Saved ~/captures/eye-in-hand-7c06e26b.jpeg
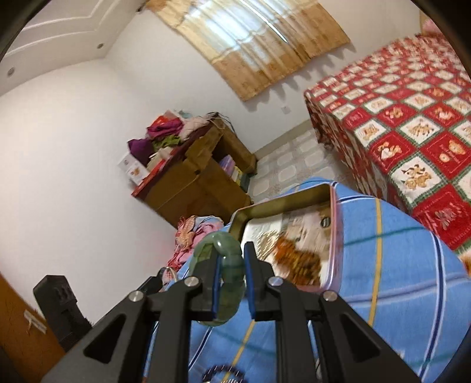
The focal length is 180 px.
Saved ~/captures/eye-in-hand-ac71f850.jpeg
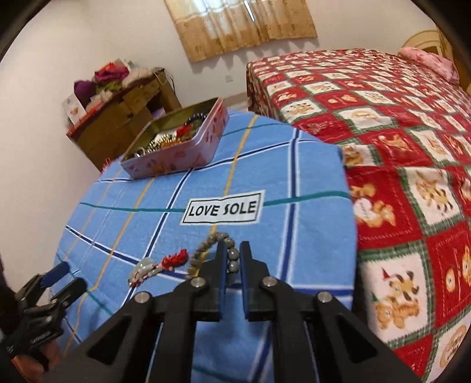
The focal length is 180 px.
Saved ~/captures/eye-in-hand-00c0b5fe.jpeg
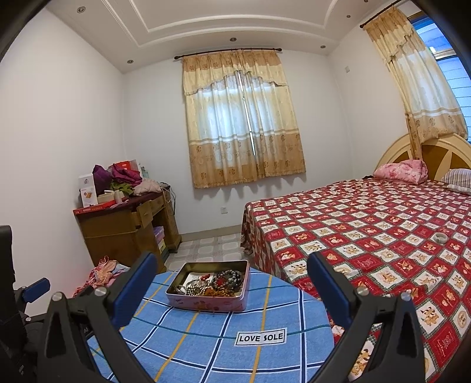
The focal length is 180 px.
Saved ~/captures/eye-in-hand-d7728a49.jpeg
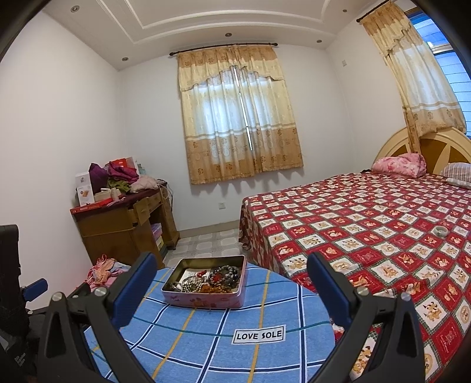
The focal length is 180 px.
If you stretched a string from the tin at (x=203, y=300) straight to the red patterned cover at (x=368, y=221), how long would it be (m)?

0.68 meters.

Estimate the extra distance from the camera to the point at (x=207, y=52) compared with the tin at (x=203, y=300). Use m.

1.51 meters.

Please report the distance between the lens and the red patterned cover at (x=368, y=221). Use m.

0.58 meters.

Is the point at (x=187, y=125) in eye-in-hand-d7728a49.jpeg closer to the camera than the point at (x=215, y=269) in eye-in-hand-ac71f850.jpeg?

No.

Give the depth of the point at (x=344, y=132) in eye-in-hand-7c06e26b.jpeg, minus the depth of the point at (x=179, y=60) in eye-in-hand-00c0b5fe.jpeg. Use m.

-1.47 meters.

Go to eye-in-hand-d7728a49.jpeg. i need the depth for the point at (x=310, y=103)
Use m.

2.12 meters.

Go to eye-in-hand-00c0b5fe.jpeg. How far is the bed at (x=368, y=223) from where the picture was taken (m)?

0.63 meters.

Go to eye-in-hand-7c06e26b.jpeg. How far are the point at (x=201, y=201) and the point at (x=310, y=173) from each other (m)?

0.87 meters.

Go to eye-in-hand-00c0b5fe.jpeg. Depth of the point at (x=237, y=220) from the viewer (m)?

2.41 meters.

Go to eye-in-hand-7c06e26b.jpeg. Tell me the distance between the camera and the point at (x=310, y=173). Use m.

1.33 meters.

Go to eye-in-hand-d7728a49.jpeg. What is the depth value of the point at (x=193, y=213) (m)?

2.35 meters.

